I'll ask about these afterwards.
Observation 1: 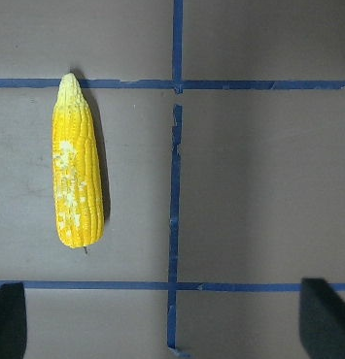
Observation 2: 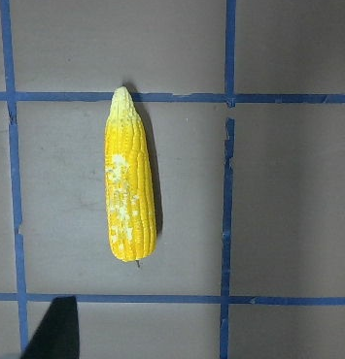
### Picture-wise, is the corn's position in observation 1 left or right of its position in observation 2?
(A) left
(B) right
(A)

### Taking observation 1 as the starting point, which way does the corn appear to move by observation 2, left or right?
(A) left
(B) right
(B)

